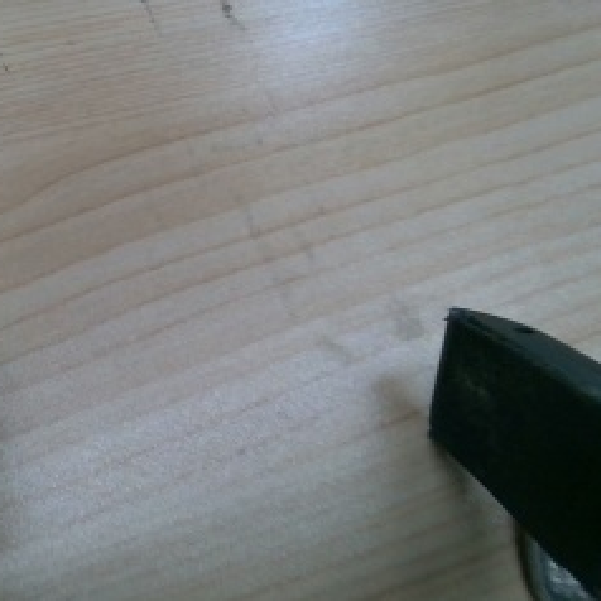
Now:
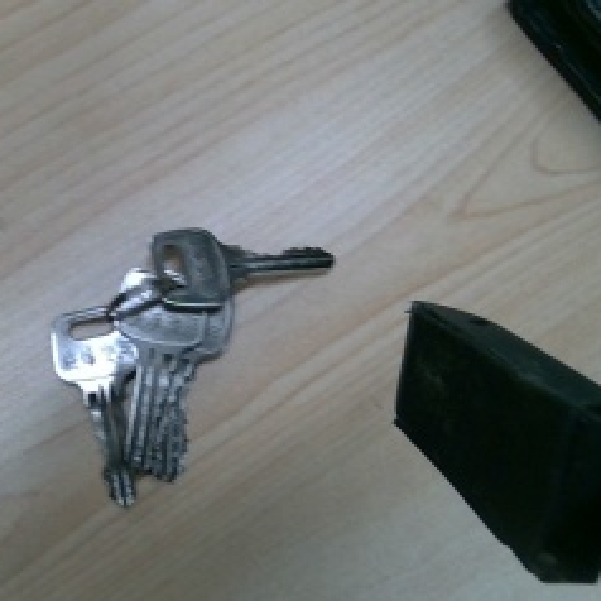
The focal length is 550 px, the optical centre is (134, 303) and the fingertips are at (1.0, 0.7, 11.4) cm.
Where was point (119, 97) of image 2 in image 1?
[575, 198]
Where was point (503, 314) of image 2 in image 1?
out of view
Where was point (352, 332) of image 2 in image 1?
out of view
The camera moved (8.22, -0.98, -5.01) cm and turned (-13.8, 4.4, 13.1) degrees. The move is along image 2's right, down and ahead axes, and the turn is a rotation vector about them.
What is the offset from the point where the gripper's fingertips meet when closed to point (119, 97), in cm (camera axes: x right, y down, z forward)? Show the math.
Match in image 1: (575, 198)
Lens distortion: small
With the camera's turn undone = (575, 198) rotated by (13.8, -4.4, -13.1) degrees = (498, -38)
Disparity in x = 498 - 119 = 379 px
Pixels from centre = 498 - 134 = 364 px
Depth = (focal length * move right - pixels from centre * move ahead) / disparity = (550 * 8.22 - 364 * (-5.01)) / 379 = (4521 - (-1823.64)) / 379 = 6344.64 / 379 = 16.7 cm
Right of the camera = (x - centre x) * depth / focal length = (119 - 134) * 16.7 / 550 = -0.5 cm
Down from the camera = (y - centre y) * depth / focal length = (97 - 303) * 16.7 / 550 = -6.3 cm
Offset = (right, down, depth) - fingertips = (-0.5, -6.3, 16.7) - (1.0, 0.7, 11.4) = (-1.5, -7.0, 5.3) cm
Would closing now pinch that exact spot? no
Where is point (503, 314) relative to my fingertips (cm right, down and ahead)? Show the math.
Match in image 1: out of view, so can't triangulate
Estimated depth: about 15.0 cm
Right of the camera = (x - centre x) * depth / focal length = (503 - 134) * 15.0 / 550 = 10.1 cm
Down from the camera = (y - centre y) * depth / focal length = (314 - 303) * 15.0 / 550 = 0.3 cm
Offset = (right, down, depth) - fingertips = (10.1, 0.3, 15.0) - (1.0, 0.7, 11.4) = (9.1, -0.4, 3.6) cm
Would closing now pinch that exact spot? no
